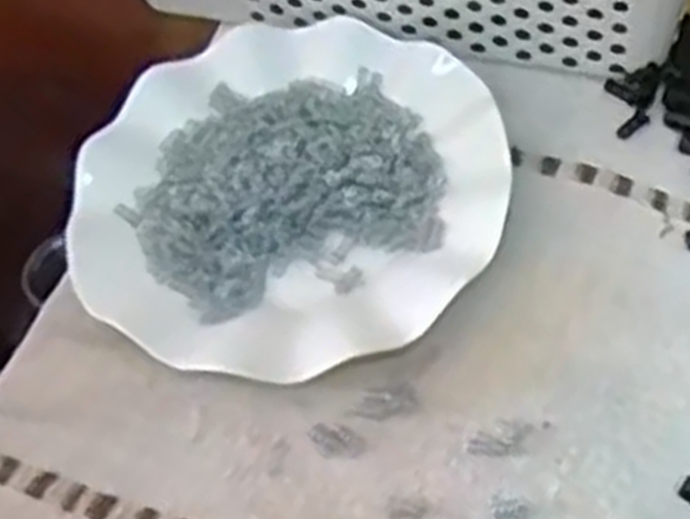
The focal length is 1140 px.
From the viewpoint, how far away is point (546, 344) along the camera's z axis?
466 mm

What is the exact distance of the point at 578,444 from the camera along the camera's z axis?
1.446ft

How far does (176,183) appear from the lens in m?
0.510

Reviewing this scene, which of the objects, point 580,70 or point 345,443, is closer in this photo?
point 345,443

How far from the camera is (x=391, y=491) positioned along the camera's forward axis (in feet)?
1.438

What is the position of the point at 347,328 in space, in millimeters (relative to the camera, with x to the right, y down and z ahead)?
(1, 27, 465)

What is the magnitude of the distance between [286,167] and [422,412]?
4.82 inches

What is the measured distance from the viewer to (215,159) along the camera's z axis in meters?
0.509

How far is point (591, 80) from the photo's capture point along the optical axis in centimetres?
52.7

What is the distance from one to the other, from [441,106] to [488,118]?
2.6 cm

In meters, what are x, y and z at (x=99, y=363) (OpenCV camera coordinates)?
(-0.097, 0.040, 0.479)

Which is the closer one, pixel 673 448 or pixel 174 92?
pixel 673 448

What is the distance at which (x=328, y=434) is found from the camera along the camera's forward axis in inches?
17.89

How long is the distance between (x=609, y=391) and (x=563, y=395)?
1.8 centimetres

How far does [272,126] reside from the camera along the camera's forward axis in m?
0.521

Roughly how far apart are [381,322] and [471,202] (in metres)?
0.067

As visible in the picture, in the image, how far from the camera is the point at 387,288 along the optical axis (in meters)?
0.479

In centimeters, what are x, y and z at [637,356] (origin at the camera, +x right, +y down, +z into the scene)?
(11.8, 3.9, 45.6)

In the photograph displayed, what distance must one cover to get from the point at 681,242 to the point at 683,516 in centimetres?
12.1

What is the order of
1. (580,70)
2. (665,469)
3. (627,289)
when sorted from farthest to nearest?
(580,70) → (627,289) → (665,469)

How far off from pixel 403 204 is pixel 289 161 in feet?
0.172

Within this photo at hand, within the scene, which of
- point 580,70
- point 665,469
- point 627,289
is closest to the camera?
point 665,469

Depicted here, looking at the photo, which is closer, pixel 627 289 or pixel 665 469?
pixel 665 469
